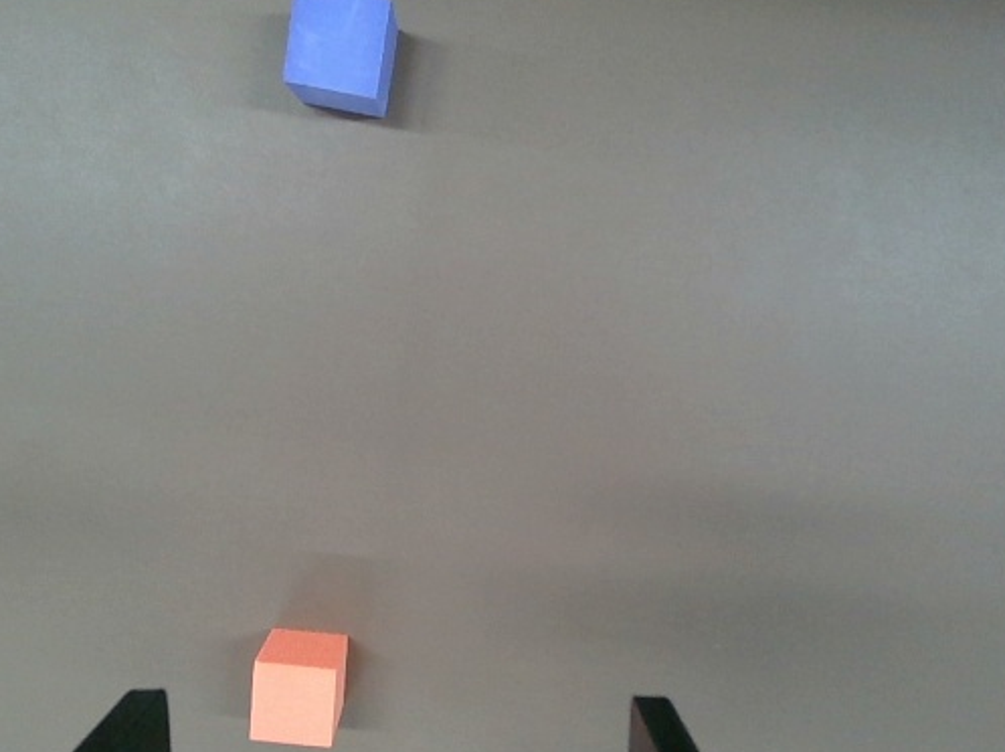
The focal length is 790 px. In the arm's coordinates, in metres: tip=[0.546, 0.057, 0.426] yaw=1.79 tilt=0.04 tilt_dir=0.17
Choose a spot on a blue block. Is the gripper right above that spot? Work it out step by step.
Blue block: at (342, 39)
Where the gripper would land: (439, 413)
Error right in the image ≈ -0.055 m
Error up in the image ≈ 0.247 m
Image right, in the arm's axes = (cos(yaw), sin(yaw)) = (cos(1.79), sin(1.79)) = (-0.217, 0.976)
Image up, in the arm's axes = (-sin(yaw), cos(yaw)) = (-0.976, -0.217)
Move = error right × image right + error up × image up = -0.055 × (-0.217, 0.976) + 0.247 × (-0.976, -0.217) = (-0.229, -0.107) m
Target = tip + move = (0.546, 0.057) + (-0.229, -0.107) = (0.317, -0.050) m
Distance to move = √((-0.229)² + (-0.107)²) = 0.253 m
Lined up (within 0.02 m)? 0.253 ≥ 0.02, so no
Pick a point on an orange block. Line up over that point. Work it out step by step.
Orange block: at (298, 680)
Where the gripper would land: (439, 413)
Error right in the image ≈ -0.105 m
Error up in the image ≈ -0.187 m
Image right, in the arm's axes = (cos(yaw), sin(yaw)) = (cos(1.79), sin(1.79)) = (-0.217, 0.976)
Image up, in the arm's axes = (-sin(yaw), cos(yaw)) = (-0.976, -0.217)
Move = error right × image right + error up × image up = -0.105 × (-0.217, 0.976) + (-0.187) × (-0.976, -0.217) = (0.205, -0.062) m
Target = tip + move = (0.546, 0.057) + (0.205, -0.062) = (0.751, -0.005) m
Distance to move = √(0.205² + (-0.062)²) = 0.214 m
Lined up already (within 0.02 m)? 0.214 ≥ 0.02, so no
